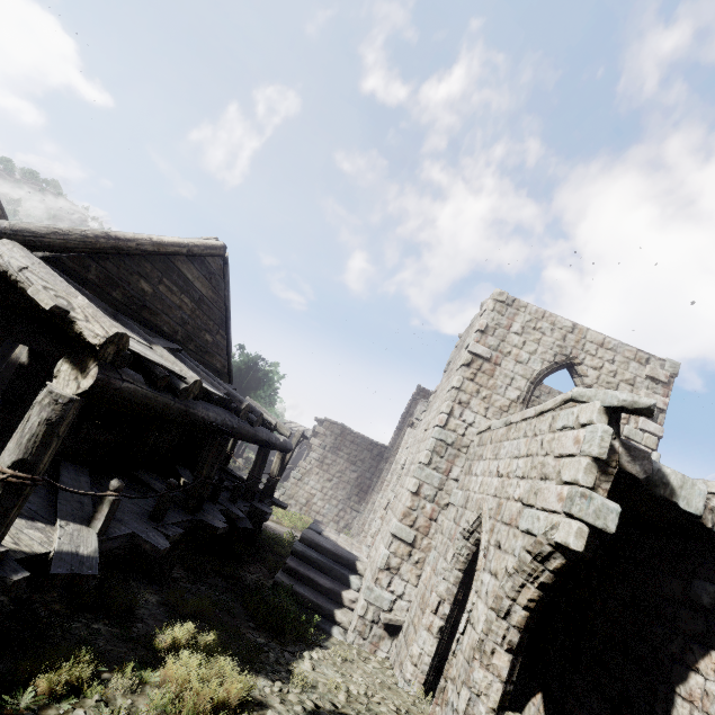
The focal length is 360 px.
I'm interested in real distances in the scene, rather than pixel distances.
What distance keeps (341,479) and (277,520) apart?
18.6 ft

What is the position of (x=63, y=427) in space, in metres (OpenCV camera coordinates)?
(-3.44, 0.82, 4.23)

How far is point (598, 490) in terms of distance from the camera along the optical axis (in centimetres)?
469

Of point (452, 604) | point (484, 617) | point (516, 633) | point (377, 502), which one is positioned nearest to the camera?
point (516, 633)

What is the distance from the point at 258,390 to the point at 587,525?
30.9 m

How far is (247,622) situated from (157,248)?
8.08m

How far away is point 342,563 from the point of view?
37.7 feet

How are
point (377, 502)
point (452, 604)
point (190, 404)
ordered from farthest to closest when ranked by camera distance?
point (377, 502) > point (452, 604) > point (190, 404)

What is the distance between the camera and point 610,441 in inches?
186

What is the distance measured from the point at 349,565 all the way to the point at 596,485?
9054 millimetres

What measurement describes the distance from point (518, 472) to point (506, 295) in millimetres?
6952

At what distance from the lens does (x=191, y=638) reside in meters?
5.55

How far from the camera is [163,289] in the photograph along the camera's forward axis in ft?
27.8

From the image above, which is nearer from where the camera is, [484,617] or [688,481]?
[688,481]

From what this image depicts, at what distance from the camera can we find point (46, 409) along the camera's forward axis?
4112 mm

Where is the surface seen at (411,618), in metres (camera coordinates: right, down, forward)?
(1.32, 6.36, 8.75)

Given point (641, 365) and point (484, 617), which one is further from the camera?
point (641, 365)

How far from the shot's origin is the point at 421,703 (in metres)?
6.85

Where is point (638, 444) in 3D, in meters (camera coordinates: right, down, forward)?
(8.19, 2.53, 10.45)

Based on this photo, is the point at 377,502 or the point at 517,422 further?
the point at 377,502

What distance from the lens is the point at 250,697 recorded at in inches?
188

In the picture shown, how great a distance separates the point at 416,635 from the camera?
7934 millimetres

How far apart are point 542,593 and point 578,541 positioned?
1124 mm
